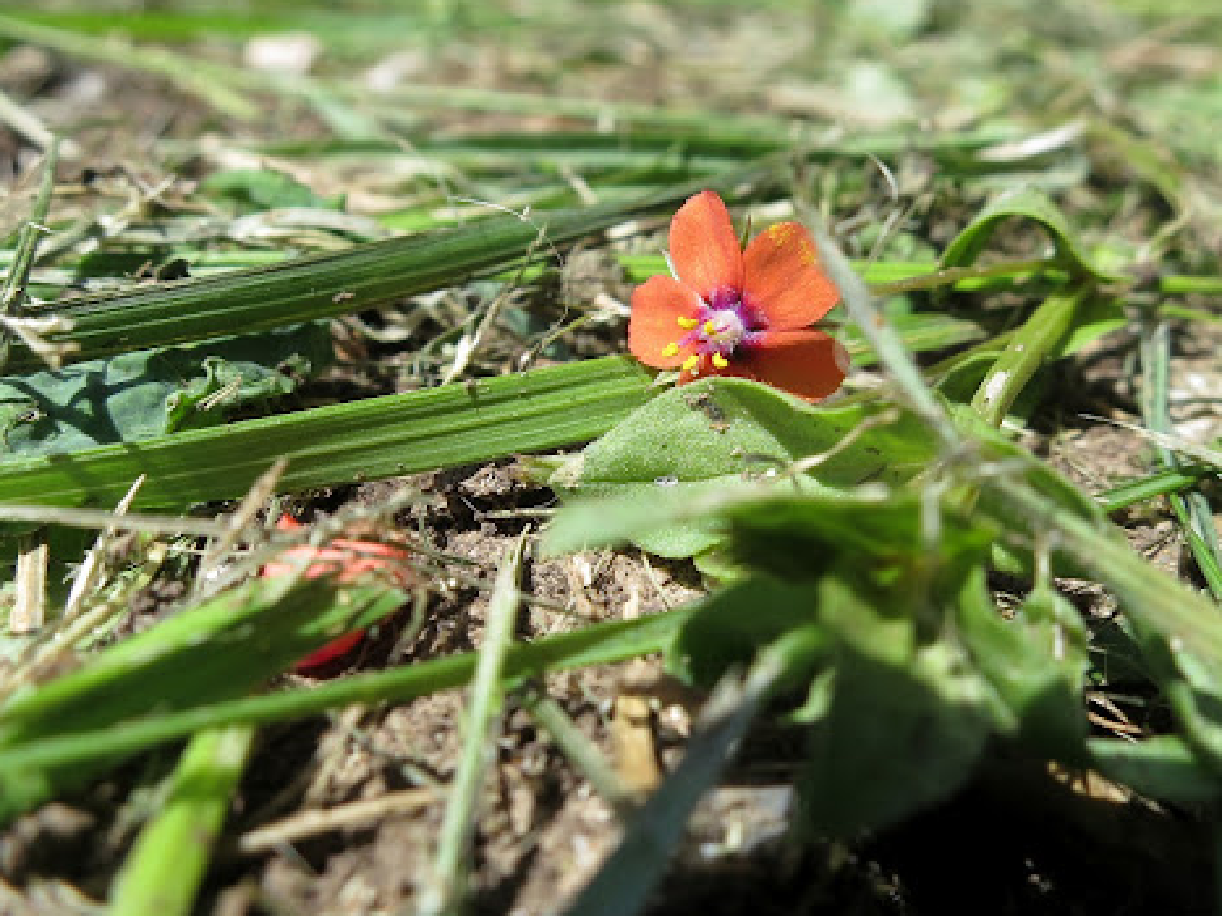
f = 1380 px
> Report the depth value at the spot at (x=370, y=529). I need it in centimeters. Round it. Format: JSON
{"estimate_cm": 6}
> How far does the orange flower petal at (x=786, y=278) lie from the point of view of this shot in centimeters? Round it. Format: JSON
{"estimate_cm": 7}
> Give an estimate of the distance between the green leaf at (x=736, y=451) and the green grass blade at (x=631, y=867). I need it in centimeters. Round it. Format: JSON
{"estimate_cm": 2}
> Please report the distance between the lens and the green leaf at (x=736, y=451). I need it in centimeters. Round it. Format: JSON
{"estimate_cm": 6}
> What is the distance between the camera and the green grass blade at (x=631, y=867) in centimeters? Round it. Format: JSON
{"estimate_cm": 5}
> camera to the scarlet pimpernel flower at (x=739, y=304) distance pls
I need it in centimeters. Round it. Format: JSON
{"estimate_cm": 7}
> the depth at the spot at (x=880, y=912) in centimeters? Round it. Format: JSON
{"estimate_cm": 6}
